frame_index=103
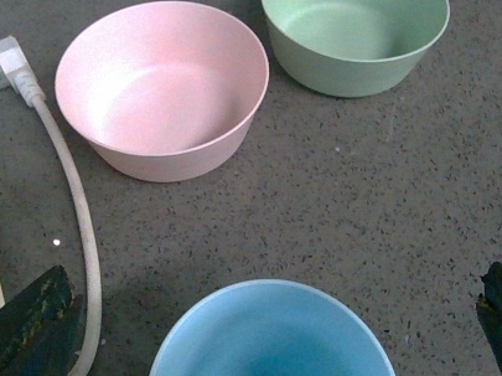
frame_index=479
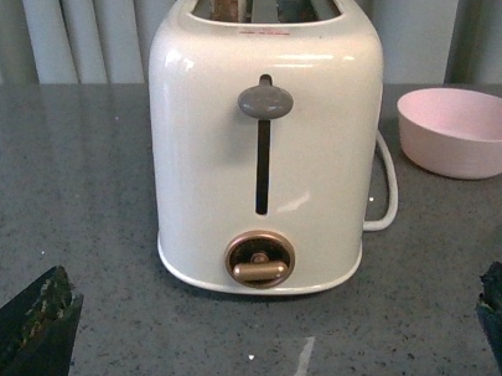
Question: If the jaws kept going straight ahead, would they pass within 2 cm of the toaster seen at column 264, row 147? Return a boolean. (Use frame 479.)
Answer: False

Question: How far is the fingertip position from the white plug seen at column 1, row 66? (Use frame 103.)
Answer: The fingertips are 27.1 cm from the white plug seen at column 1, row 66.

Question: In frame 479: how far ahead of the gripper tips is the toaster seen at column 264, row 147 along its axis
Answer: 13.2 cm more.

